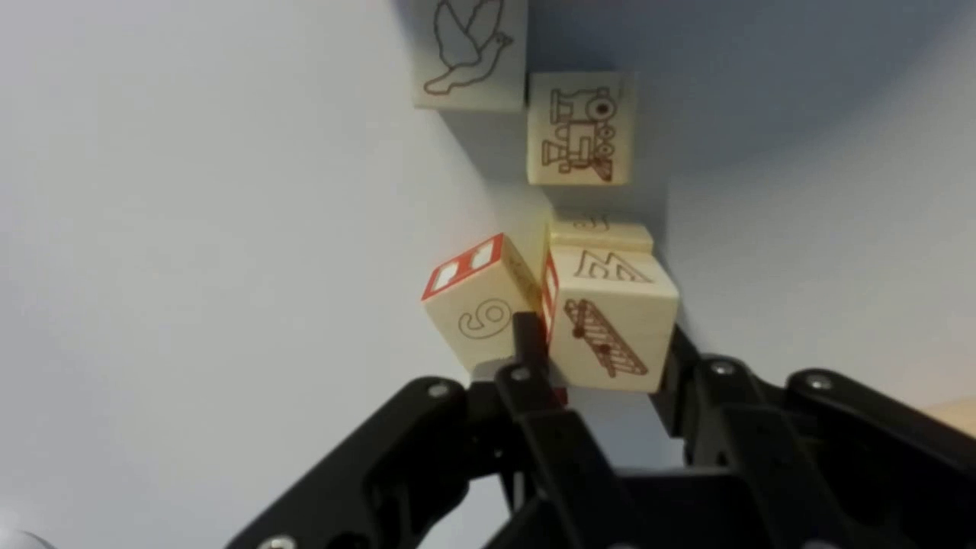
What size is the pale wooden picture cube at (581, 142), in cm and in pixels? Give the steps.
True size ≈ 3.0 cm
Endpoints: (581, 184), (582, 72)
Size in the image = √((582 - 581)² + (184 - 72)²) = 112 px
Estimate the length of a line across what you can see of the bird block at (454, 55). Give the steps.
True size ≈ 2.9 cm
Endpoints: (412, 55), (525, 55)
Size in the image = 525 - 412 = 113 px
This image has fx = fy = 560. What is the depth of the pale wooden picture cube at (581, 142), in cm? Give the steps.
Distance = focal length × true size / size in the image = 560 × 3.0 / 112 = 15.0 cm
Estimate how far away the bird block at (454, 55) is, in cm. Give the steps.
Distance = focal length × true size / size in the image = 560 × 2.9 / 113 = 14.4 cm
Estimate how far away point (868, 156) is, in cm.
17.8
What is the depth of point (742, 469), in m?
0.09
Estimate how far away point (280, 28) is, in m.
0.17
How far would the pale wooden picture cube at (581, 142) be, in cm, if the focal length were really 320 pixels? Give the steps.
Distance = focal length × true size / size in the image = 320 × 3.0 / 112 = 8.6 cm
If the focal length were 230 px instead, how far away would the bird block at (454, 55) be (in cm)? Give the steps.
Distance = focal length × true size / size in the image = 230 × 2.9 / 113 = 5.9 cm
